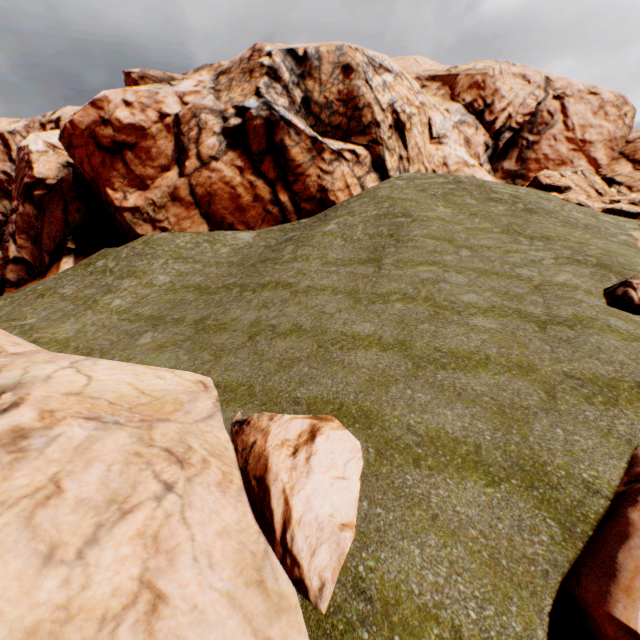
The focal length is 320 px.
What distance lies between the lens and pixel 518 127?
41.2 m

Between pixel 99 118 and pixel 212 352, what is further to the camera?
pixel 99 118

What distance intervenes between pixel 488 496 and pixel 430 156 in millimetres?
36241

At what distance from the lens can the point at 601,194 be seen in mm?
32938

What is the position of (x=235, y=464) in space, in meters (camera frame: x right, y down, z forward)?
(-1.87, 3.19, 7.07)

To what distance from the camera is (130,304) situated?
704 inches

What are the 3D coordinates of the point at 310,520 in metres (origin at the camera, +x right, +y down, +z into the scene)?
(-0.16, 3.35, 5.34)

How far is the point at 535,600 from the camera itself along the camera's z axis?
4359mm

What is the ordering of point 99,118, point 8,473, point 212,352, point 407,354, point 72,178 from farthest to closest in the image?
point 72,178 → point 99,118 → point 212,352 → point 407,354 → point 8,473

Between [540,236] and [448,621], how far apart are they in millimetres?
17976

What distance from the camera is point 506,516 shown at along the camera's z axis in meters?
5.29

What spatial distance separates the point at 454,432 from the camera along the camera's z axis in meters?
6.76

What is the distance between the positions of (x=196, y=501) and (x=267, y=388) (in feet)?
12.0

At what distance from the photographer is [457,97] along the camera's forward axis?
40.8 m

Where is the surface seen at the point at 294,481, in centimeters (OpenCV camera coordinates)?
(-47, 296, 586)

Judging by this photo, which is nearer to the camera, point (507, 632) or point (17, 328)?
point (507, 632)

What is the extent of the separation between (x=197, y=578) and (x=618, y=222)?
3075 cm

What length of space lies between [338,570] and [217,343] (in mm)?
8860

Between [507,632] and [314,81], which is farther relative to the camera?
[314,81]

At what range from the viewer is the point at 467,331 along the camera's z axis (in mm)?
9812

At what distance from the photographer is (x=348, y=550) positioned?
5.03 m

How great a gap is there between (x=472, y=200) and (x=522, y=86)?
1219 inches

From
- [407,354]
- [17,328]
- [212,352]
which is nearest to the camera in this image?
[407,354]
